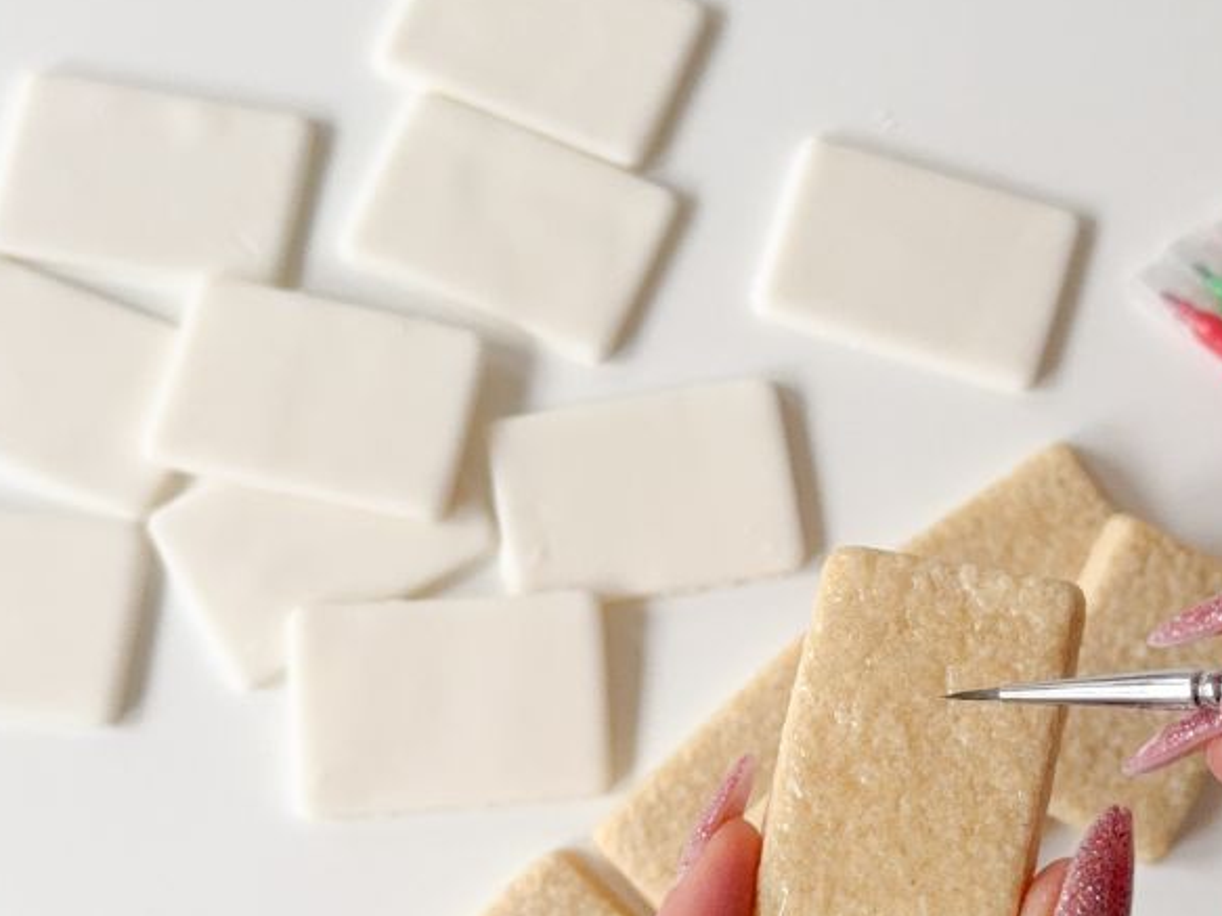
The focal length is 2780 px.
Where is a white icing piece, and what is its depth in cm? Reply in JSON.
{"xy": [294, 562], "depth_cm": 40.2}
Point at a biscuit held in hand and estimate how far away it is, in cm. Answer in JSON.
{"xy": [912, 772], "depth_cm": 31.9}
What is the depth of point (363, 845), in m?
0.40
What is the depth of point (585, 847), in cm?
40.1
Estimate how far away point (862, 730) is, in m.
0.32
